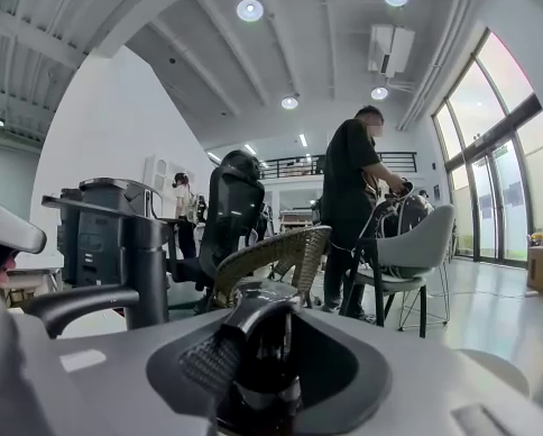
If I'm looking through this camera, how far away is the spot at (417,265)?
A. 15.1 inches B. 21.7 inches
B
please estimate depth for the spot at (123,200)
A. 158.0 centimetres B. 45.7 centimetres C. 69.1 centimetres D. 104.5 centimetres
D
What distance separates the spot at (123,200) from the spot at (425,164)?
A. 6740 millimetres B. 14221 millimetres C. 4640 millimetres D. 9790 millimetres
A
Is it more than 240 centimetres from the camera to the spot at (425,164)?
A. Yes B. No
A
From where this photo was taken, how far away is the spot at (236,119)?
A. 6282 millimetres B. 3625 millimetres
A
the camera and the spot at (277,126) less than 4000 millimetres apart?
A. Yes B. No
B
